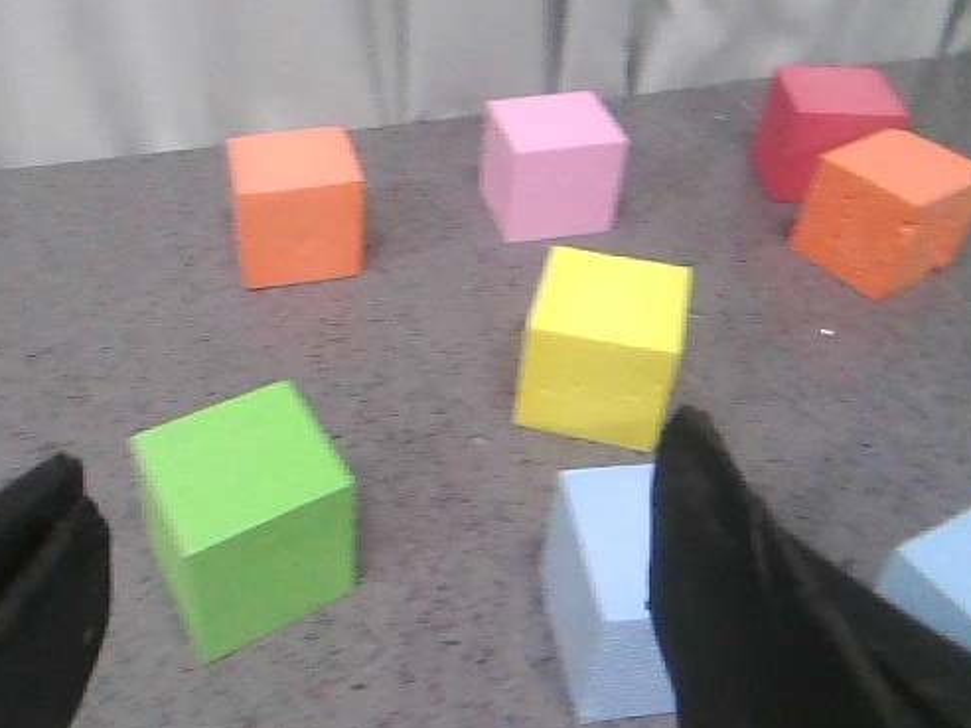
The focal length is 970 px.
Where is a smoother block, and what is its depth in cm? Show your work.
Location: (602, 342)
Endpoints: (584, 436), (621, 257)
Apparent size = √((621 − 584)² + (436 − 257)²) = 183 px
Physical size ≈ 8.2 cm
Distance = focal length × physical size ÷ apparent size = 970 × 8.2 ÷ 183 = 43.5 cm
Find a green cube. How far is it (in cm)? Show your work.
Location: (247, 480)
Endpoints: (207, 410), (297, 616)
Apparent size = √((297 − 207)² + (616 − 410)²) = 225 px
Physical size ≈ 8.3 cm
Distance = focal length × physical size ÷ apparent size = 970 × 8.3 ÷ 225 = 35.8 cm
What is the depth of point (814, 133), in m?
0.552
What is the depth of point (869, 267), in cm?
50.6
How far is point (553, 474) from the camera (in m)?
0.415
